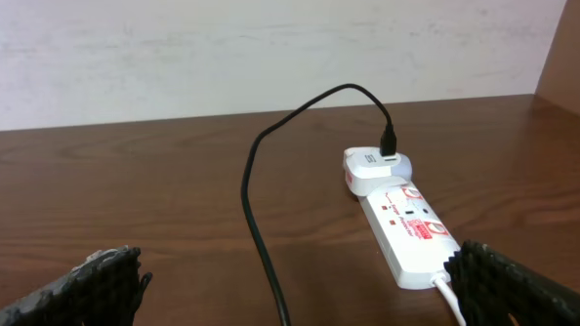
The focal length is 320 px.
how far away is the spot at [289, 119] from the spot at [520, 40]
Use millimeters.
In the real scene, the spot at [520, 40] and the spot at [289, 119] are separated by 463 millimeters, point to point.
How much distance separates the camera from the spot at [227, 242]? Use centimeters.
The camera is separated from the spot at [227, 242] by 32.8 centimeters.
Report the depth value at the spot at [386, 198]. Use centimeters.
The depth of the spot at [386, 198] is 33.8 centimeters.
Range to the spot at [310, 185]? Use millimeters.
The estimated depth of the spot at [310, 185] from the camera is 405 millimeters.
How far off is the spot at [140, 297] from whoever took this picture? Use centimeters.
From the viewpoint of this photo, the spot at [140, 297] is 9.9 centimeters away.
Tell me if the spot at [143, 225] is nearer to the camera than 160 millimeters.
No
